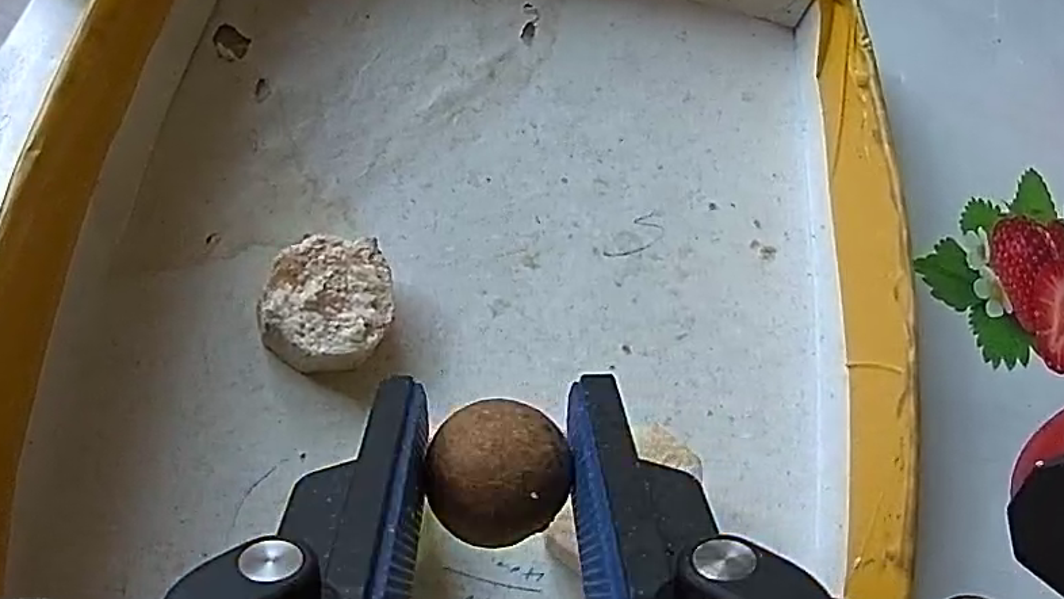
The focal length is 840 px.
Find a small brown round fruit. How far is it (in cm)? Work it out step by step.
Pixel: (501, 461)
Edges: (445, 421), (548, 524)
Size in pixels = √((548 - 445)² + (524 - 421)²) = 146 px
Actual size ≈ 2.0 cm
Distance = focal length · actual size / size in pixels = 840 · 2.0 / 146 = 11.5 cm
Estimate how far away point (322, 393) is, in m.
0.18
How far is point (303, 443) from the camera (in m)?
0.18
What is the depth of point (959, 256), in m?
0.23
